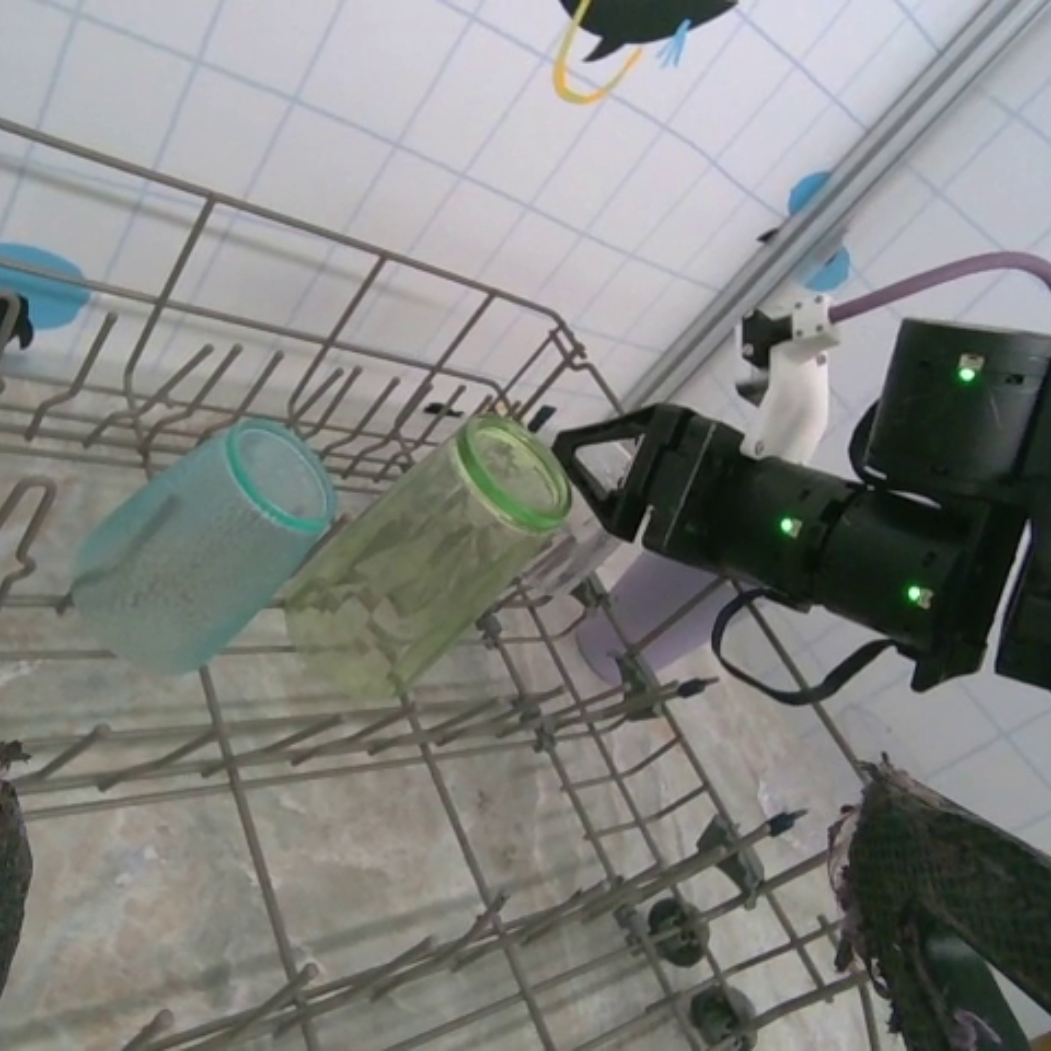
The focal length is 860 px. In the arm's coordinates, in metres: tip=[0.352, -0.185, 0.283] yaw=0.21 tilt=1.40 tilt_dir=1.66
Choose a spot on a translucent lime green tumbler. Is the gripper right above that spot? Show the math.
Translucent lime green tumbler: pixel (390, 592)
Going straight down, the gripper lands: below the picture
Gap right in the picture ~ 0.083 m
Gap up in the picture ~ 0.231 m
Picture right, in the arm's axes = (cos(yaw), sin(yaw)) = (cos(0.21), sin(0.21)) = (0.978, 0.208)
Picture up, in the arm's axes = (-sin(yaw), cos(yaw)) = (-0.208, 0.978)
Move = gap right * picture right + gap up * picture up = 0.083 * (0.978, 0.208) + 0.231 * (-0.208, 0.978) = (0.033, 0.243) m
Target = tip + move = (0.352, -0.185) + (0.033, 0.243) = (0.385, 0.058) m
Distance to move = sqrt(0.033**2 + 0.243**2) = 0.245 m
Lined up (within 0.02 m)? 0.245 >= 0.02, so no
